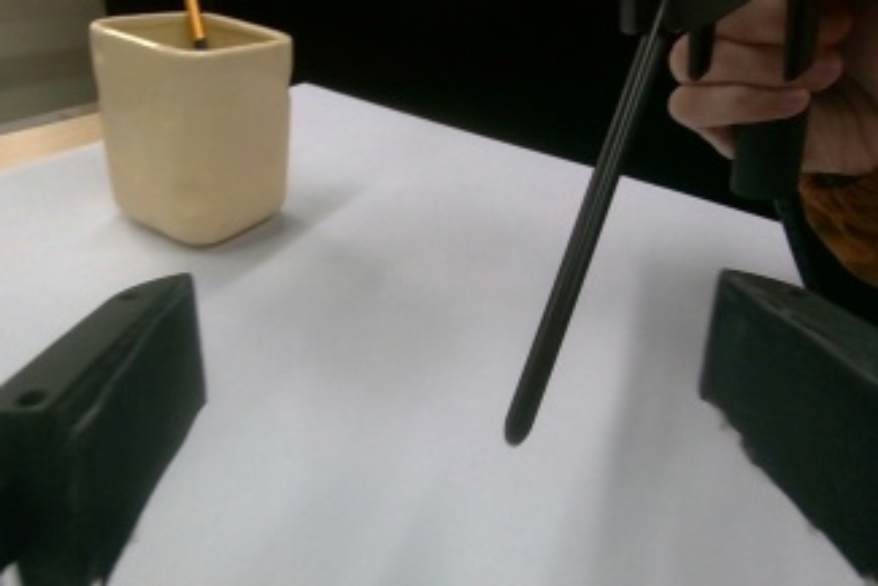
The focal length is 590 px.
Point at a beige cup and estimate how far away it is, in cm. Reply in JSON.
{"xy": [193, 103], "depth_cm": 28.1}
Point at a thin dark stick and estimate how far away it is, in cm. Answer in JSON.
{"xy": [647, 58], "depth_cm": 13.4}
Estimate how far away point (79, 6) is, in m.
1.472
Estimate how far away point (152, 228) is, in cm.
33.1
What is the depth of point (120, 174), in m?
0.320
